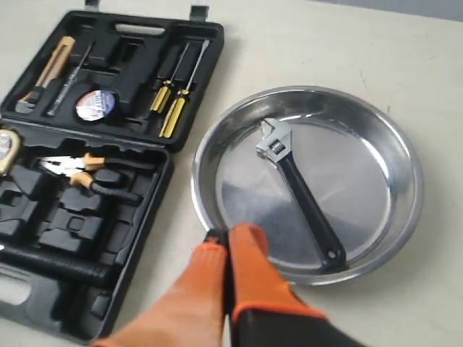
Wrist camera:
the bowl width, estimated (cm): 24
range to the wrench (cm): 40
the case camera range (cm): 39
